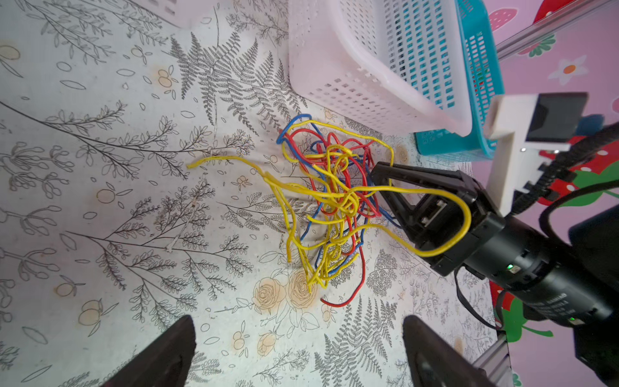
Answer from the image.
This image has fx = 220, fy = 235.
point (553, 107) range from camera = 14.9cm.
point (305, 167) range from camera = 24.2cm.
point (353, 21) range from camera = 34.0cm.
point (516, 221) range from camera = 18.8cm.
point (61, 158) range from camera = 13.3cm.
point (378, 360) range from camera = 27.4cm.
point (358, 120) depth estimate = 29.8cm.
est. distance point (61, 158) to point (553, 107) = 32.3cm.
